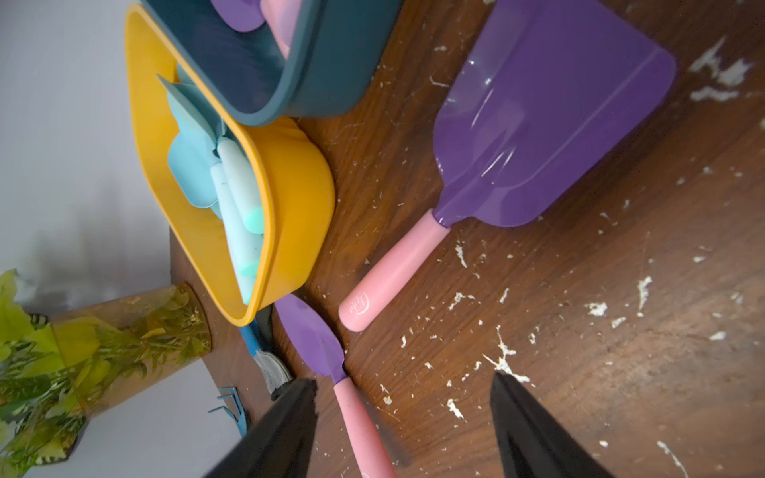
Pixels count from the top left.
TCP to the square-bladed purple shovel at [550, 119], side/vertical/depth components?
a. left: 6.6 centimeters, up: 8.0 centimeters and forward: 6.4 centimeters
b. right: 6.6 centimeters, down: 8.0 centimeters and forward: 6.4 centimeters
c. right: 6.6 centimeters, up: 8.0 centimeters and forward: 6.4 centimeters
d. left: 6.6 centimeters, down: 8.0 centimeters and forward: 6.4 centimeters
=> c
